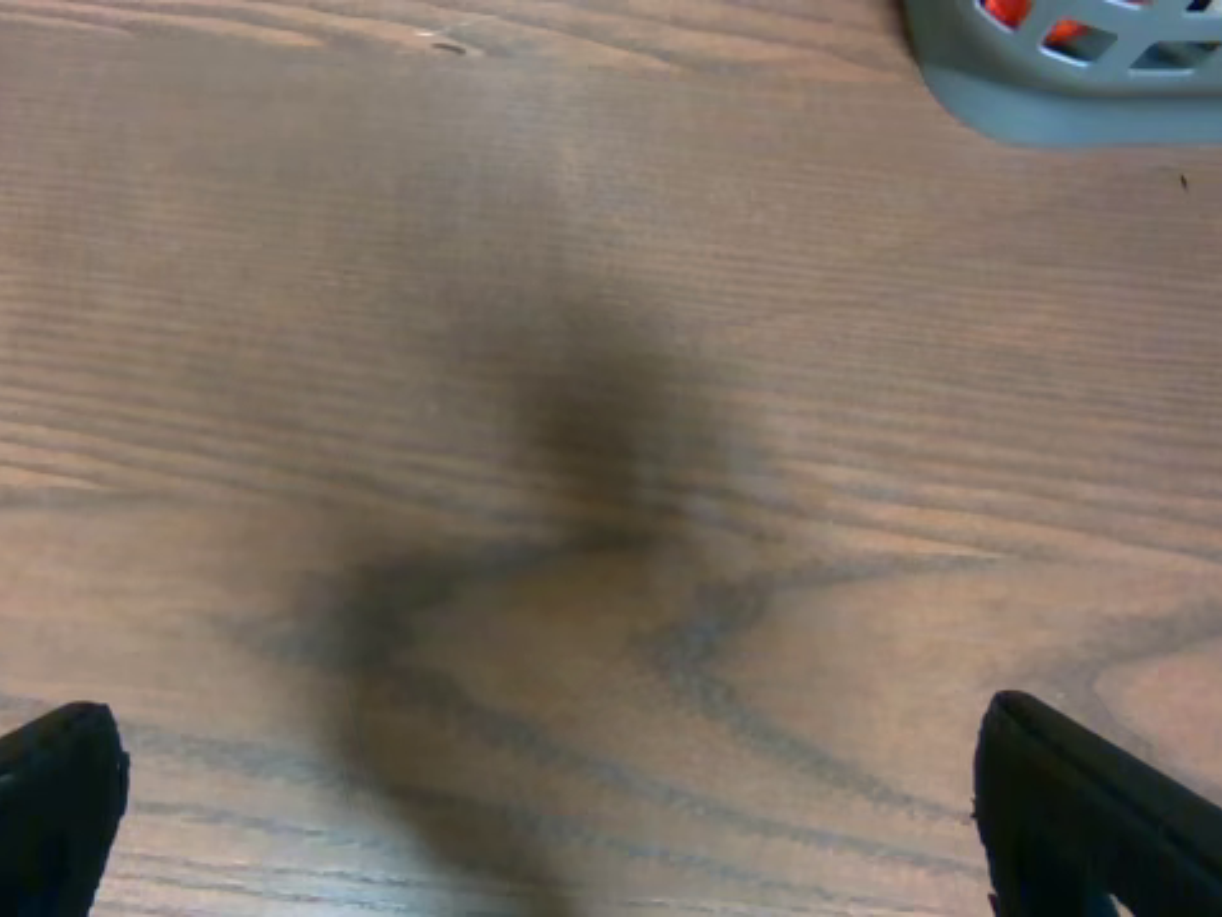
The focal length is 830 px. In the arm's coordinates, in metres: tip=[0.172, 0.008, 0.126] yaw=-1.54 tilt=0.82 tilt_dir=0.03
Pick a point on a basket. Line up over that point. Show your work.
Basket: pixel (1057, 72)
Going straight down, the gripper lands at: (503, 766)
Error right in the picture ≈ 0.180 m
Error up in the picture ≈ 0.216 m
Picture right, in the arm's axes = (cos(yaw), sin(yaw)) = (cos(-1.54), sin(-1.54)) = (0.031, -1.000)
Picture up, in the arm's axes = (-sin(yaw), cos(yaw)) = (1.000, 0.031)
Move = error right · picture right + error up · picture up = 0.180 · (0.031, -1.000) + 0.216 · (1.000, 0.031) = (0.222, -0.173) m
New position = tip + move = (0.172, 0.008) + (0.222, -0.173) = (0.394, -0.165) m
Length of the move = √(0.222² + (-0.173)²) = 0.281 m
Lined up before the move (within 0.02 m)? 0.281 ≥ 0.02, so no
